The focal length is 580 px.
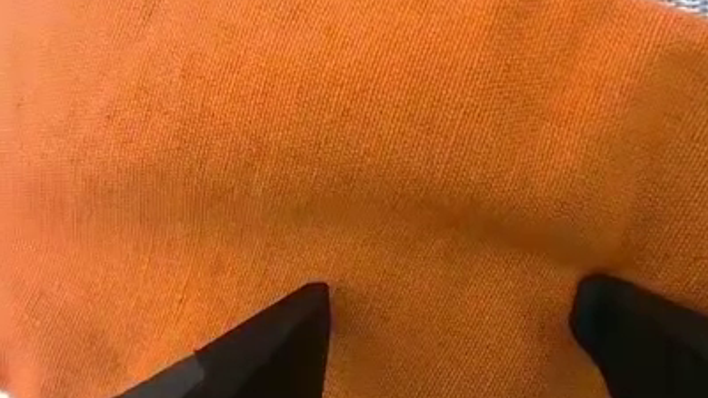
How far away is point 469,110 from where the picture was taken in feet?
0.33

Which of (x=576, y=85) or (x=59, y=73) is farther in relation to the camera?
(x=59, y=73)

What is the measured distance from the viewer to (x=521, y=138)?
98 mm

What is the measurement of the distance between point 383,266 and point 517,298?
26 millimetres

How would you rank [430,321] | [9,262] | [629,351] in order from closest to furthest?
[629,351] < [430,321] < [9,262]

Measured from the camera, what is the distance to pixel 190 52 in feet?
0.39

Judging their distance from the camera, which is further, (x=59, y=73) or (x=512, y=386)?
(x=59, y=73)

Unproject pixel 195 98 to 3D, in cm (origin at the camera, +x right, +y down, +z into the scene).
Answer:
(-3.1, -2.0, 11.6)

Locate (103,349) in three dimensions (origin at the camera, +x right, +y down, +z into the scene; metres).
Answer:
(-0.054, 0.033, 0.130)

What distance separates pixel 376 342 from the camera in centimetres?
11.2

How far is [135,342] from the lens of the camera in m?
0.13

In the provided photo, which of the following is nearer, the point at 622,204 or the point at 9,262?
the point at 622,204

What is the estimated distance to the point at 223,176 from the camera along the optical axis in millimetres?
116

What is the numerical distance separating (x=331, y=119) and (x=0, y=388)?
0.10 m

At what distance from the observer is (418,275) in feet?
0.36

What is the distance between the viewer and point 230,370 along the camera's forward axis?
70 mm

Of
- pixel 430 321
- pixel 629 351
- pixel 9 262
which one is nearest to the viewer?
pixel 629 351

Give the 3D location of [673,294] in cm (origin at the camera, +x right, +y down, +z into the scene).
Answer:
(5.5, 1.6, 9.3)

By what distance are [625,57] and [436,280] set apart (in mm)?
52

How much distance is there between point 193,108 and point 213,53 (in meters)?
0.01

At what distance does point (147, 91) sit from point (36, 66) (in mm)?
29

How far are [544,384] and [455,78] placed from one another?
0.06 meters

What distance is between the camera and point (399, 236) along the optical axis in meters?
0.11
